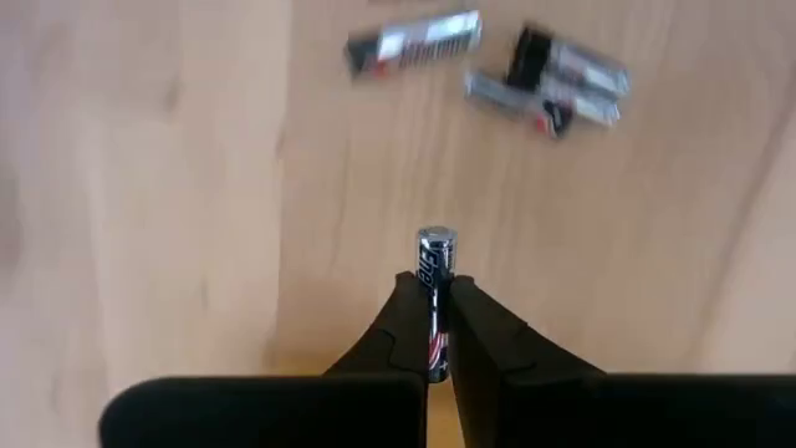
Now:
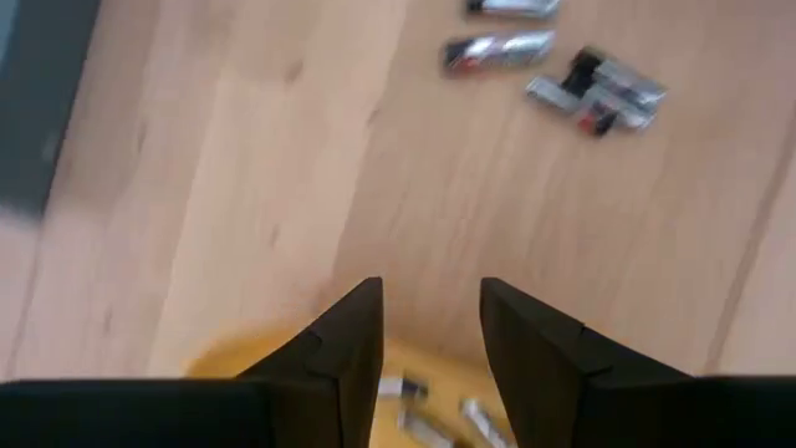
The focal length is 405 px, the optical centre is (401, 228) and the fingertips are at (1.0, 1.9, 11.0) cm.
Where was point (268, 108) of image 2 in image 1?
[151, 144]
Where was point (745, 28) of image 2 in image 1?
out of view
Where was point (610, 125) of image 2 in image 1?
[568, 121]
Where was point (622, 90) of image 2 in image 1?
[580, 77]
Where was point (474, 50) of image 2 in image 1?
[388, 45]
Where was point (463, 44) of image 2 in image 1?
[372, 39]
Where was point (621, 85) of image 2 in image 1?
[578, 70]
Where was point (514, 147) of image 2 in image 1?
[455, 157]
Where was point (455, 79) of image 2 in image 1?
[371, 81]
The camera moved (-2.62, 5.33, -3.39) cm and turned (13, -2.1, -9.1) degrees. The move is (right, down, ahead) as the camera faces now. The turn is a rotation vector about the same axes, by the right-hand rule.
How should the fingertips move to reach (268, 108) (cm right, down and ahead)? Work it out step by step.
In image 1: (151, 144)
Lens distortion: small
With the camera's turn undone = (151, 144) rotated by (-13, 2.1, 9.1) degrees = (187, 202)
Shift in y = 202 - 108 = 94 px
Pixels from centre = 202 - 228 = -26 px
Depth = (focal length · move down - pixels from centre · move ahead) / shift = (405 · 5.33 - (-26) · (-3.39)) / 94 = (2158.65 - 88.14) / 94 = 2070.51 / 94 = 22.0 cm
Right of the camera = (x - centre x) · depth / focal length = (268 - 401) · 22.0 / 405 = -7.2 cm
Down from the camera = (y - centre y) · depth / focal length = (108 - 228) · 22.0 / 405 = -6.5 cm
Offset = (right, down, depth) - fingertips = (-7.2, -6.5, 22.0) - (1.0, 1.9, 11.0) = (-8.2, -8.4, 11.0) cm
Is that point where the fingertips would close? no
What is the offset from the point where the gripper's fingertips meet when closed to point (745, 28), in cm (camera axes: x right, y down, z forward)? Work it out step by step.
In image 1: out of view, so can't triangulate
Estimated depth ≈ 18.1 cm
Right of the camera ≈ 15.6 cm
Down from the camera ≈ -9.1 cm
Offset = (right, down, depth) - fingertips = (15.6, -9.1, 18.1) - (1.0, 1.9, 11.0) = (14.6, -11.0, 7.1) cm
Is that point where the fingertips would close? no
